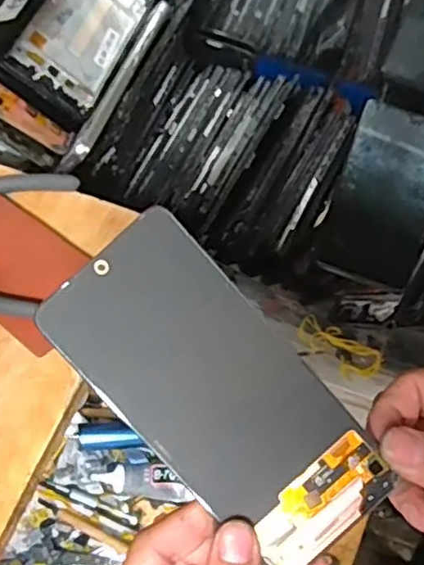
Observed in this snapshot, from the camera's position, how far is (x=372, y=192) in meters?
0.519

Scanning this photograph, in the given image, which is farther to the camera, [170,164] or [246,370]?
[170,164]

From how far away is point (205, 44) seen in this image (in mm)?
585

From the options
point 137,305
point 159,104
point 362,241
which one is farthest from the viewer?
point 159,104

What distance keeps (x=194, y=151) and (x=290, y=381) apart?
315mm

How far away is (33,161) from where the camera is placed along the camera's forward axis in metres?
0.478

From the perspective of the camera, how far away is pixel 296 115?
530 mm

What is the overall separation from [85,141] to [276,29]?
24.7cm

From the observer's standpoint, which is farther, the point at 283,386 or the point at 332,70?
the point at 332,70

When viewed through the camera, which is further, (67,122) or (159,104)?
(159,104)

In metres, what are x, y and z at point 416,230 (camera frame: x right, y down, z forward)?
(0.166, -0.042, 0.520)

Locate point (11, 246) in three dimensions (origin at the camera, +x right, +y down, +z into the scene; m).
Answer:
(-0.118, -0.020, 0.386)

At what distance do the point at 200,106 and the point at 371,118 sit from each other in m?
0.176

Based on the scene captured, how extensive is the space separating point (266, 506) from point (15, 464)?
0.473 feet

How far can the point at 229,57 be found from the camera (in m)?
0.582

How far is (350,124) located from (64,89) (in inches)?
9.43

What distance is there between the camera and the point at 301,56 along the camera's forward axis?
587mm

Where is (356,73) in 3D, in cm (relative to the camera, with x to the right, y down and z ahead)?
(12.6, -18.1, 57.2)

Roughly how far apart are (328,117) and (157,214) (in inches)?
12.83

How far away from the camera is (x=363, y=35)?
0.589 metres

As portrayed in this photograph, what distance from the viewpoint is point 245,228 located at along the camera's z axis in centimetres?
50.5

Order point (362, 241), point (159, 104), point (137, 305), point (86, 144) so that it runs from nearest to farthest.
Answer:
point (137, 305), point (86, 144), point (362, 241), point (159, 104)

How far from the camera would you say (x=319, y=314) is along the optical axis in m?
0.538
